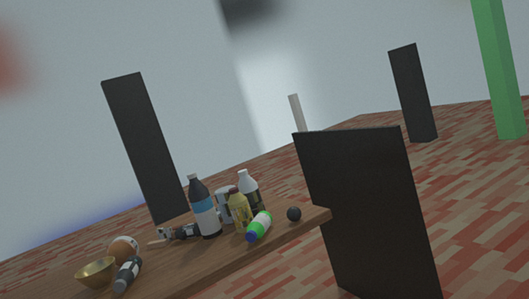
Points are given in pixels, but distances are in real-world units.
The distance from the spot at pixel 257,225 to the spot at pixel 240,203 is 104 mm.
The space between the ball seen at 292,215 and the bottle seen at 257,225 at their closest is 44 mm.
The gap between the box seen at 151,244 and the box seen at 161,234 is 13 mm.
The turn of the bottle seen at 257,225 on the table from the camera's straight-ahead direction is 23°.
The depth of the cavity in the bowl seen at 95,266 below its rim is 46 mm.
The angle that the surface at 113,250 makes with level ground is 90°.
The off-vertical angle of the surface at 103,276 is 26°.
